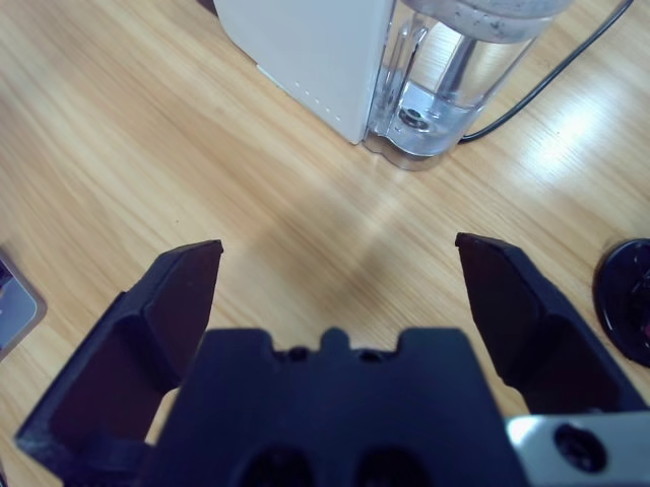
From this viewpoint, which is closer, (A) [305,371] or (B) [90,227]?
(A) [305,371]

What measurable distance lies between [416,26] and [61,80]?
328 mm

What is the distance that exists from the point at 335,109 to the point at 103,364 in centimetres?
23.7

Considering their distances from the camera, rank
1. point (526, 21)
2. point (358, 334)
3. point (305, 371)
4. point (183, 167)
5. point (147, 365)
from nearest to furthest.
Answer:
point (305, 371)
point (147, 365)
point (526, 21)
point (358, 334)
point (183, 167)

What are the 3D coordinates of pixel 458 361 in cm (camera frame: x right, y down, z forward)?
(2.2, 1.8, 5.2)

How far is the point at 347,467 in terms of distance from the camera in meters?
0.04

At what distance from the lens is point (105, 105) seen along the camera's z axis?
0.27 metres

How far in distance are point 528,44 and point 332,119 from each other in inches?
5.81

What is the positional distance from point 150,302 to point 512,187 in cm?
29.3

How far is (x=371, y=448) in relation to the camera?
41mm

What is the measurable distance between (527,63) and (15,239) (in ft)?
1.63

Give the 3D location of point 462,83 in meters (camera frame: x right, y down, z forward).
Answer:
(0.076, -0.103, 0.177)

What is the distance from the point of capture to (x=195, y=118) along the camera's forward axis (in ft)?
0.89

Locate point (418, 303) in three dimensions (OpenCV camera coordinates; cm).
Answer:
(6.9, 3.7, 24.2)

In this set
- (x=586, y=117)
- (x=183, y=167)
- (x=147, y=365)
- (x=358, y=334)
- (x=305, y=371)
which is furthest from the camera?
(x=586, y=117)

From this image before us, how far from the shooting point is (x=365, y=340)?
0.23m

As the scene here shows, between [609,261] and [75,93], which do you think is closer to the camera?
[609,261]

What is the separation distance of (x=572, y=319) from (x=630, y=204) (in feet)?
0.99

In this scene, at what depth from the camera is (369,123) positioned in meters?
0.24

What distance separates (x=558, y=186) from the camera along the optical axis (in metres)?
0.27

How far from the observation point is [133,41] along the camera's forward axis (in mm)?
289

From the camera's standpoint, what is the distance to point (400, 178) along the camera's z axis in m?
0.27
